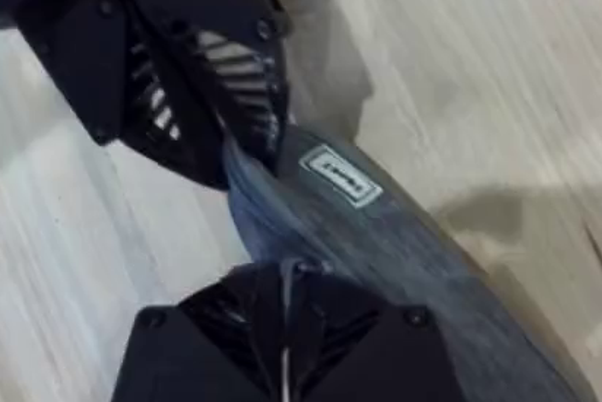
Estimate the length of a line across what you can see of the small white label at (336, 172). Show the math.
Actual size ≈ 3.7 cm
Edge pixels: (311, 152), (373, 201)
Size in the image = sqrt((373 - 311)^2 + (201 - 152)^2) = 79 px
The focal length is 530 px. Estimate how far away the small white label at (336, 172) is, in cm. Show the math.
Distance = focal length * actual size / size in the image = 530 * 3.7 / 79 = 24.8 cm
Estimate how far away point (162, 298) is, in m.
0.340
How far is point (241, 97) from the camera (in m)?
0.207
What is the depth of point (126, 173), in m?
0.343
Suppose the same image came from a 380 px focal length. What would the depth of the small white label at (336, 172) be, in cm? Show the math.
Distance = focal length * actual size / size in the image = 380 * 3.7 / 79 = 17.8 cm
